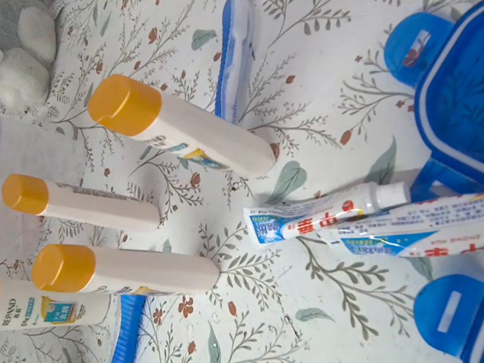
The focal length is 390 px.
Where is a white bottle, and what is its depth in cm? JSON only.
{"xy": [134, 109], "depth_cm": 18.8}
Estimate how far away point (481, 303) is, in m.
0.169
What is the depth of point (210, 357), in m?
0.282
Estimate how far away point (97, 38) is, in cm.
48.8
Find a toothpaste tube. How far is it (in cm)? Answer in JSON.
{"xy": [273, 223], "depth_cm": 23.7}
